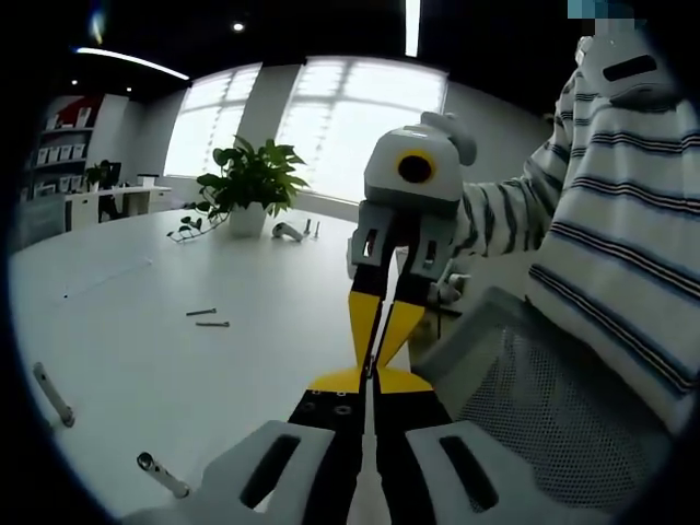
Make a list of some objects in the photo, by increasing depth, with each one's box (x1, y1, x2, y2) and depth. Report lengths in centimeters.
- green potted plant: [167, 136, 307, 242]; 65.4 cm
- white cylindrical device: [272, 222, 304, 242]; 83.0 cm

